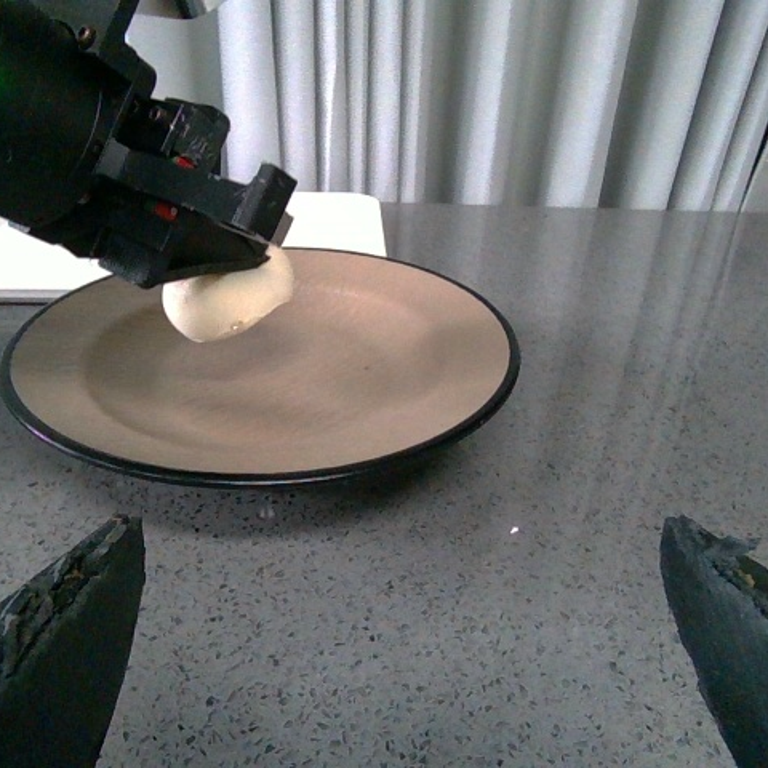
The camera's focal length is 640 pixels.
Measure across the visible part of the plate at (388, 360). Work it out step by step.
Actual span ≈ 20.8 cm
Edge pixels: (11, 412), (512, 333)
Apparent span = √((512 − 11)² + (412 − 333)²) = 507 px
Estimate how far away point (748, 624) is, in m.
0.080
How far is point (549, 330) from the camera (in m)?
0.413
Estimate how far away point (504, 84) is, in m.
0.628
